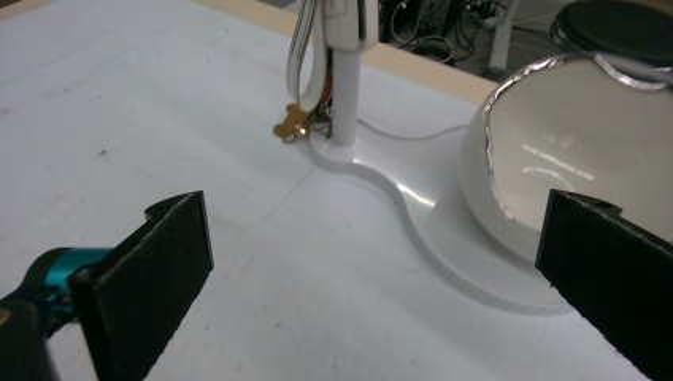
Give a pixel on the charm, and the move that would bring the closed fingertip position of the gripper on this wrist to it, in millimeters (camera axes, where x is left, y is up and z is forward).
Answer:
(289, 123), offset (51, 68, 202)

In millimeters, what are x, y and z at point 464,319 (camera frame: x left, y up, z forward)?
(-82, -84, 221)

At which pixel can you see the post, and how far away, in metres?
[343, 96], 0.260 metres

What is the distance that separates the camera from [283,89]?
36.0cm

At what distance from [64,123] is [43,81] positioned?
0.271 feet

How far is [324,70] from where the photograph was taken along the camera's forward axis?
24.2cm

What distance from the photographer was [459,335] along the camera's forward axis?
215mm

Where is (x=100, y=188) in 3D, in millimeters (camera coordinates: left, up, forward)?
(191, 2, 279)

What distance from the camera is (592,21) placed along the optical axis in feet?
2.749

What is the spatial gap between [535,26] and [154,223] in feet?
6.988

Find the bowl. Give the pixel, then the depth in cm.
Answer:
[554, 143], 23.9 cm

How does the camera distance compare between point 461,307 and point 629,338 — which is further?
point 461,307

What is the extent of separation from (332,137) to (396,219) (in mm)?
88

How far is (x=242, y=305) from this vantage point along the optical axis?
0.224m

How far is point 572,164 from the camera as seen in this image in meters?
0.239

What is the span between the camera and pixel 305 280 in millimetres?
235

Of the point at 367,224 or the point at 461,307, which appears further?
the point at 367,224

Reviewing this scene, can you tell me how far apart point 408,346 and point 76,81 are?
1.352 ft

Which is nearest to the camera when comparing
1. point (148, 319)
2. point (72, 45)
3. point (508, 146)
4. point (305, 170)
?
point (148, 319)

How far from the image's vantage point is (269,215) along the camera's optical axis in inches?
10.49
